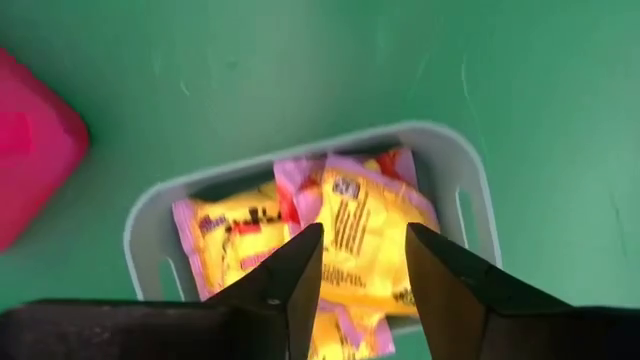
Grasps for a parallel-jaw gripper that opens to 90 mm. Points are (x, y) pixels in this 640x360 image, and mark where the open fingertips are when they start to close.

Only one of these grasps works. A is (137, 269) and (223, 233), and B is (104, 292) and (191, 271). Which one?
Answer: B

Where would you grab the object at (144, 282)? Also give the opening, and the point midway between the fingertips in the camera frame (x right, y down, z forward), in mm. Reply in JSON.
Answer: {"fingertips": [[122, 281], [168, 262]], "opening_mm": 33, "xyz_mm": [-110, 55, 199]}

